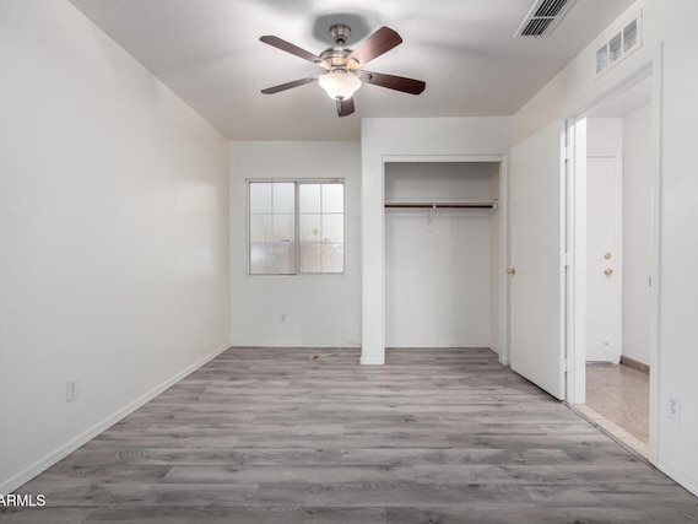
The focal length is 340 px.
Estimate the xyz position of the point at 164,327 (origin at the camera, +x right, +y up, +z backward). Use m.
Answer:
(-1.59, -0.56, -2.99)

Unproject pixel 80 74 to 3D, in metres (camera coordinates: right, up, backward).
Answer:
(-1.62, 1.13, -2.09)

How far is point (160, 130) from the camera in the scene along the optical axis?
9.60 ft

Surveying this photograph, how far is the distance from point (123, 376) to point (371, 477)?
1872mm

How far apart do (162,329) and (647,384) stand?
4.26m

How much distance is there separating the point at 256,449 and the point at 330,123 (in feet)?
10.5

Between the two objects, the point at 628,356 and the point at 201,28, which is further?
the point at 628,356

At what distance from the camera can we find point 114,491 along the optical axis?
1668 millimetres

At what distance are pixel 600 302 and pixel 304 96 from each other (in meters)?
3.64

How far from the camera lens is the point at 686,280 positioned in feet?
5.46

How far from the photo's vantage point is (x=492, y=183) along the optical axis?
420 cm

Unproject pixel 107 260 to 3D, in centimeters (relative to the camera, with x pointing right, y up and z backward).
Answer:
(-160, 1, -229)

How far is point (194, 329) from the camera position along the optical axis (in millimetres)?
3522

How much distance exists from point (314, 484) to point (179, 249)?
241cm

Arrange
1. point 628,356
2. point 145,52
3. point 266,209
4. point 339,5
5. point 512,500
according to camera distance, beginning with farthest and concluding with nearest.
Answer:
point 266,209 > point 628,356 > point 145,52 > point 339,5 > point 512,500

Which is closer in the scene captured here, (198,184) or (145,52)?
(145,52)

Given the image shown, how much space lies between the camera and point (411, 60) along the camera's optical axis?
2.58 m

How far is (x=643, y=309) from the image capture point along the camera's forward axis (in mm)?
3421

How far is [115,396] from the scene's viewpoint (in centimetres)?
238

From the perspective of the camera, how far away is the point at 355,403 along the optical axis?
269 cm

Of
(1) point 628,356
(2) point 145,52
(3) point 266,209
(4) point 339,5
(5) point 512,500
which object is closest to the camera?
(5) point 512,500

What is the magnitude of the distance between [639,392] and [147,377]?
4031mm

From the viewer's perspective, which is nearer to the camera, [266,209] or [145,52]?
[145,52]
